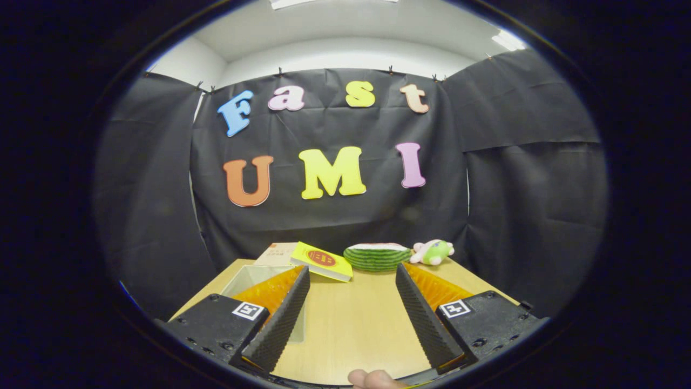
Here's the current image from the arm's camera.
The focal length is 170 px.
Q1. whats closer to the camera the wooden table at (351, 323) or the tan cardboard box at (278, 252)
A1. the wooden table

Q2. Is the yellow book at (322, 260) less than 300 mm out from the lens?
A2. no

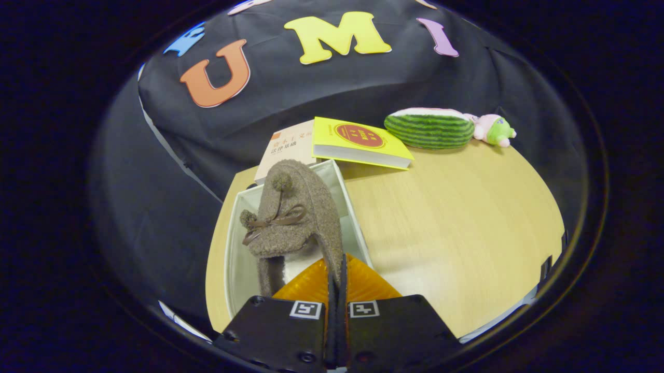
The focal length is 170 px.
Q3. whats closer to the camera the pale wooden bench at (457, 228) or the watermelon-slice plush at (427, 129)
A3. the pale wooden bench

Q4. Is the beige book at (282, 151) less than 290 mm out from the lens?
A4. no

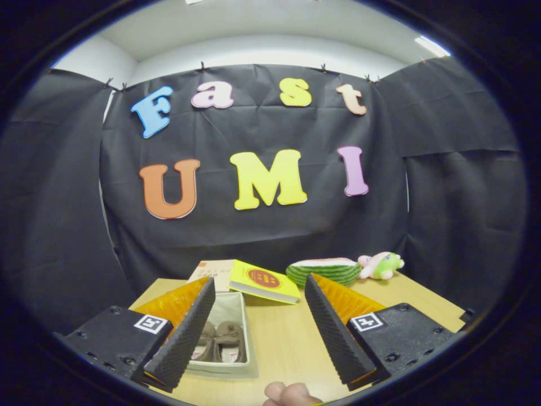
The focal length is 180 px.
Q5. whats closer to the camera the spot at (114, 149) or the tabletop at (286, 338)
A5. the tabletop at (286, 338)

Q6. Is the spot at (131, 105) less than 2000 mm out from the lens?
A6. yes

